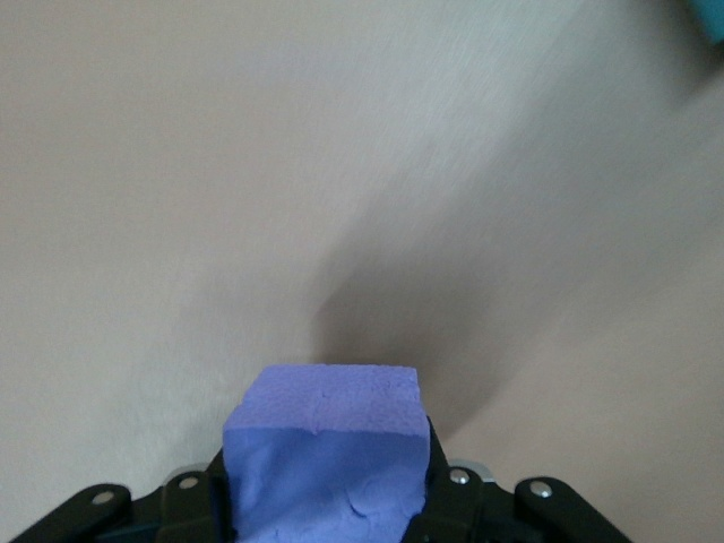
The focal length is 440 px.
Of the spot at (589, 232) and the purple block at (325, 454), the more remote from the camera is the spot at (589, 232).
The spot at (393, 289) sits 196 millimetres from the camera.
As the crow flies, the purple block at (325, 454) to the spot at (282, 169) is 123 millimetres.
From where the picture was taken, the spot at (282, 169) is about 192 millimetres away.
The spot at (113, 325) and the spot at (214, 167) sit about 88 millimetres from each other.
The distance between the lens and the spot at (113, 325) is 204 millimetres.
